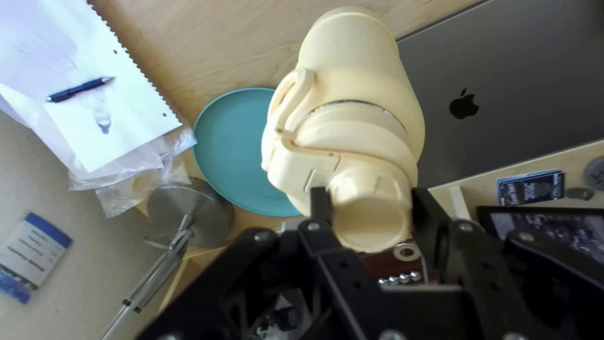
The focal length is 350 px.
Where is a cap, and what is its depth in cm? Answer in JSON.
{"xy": [370, 203], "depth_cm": 15.5}
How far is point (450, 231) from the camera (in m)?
0.12
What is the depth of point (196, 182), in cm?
64.0
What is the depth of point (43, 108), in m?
0.55
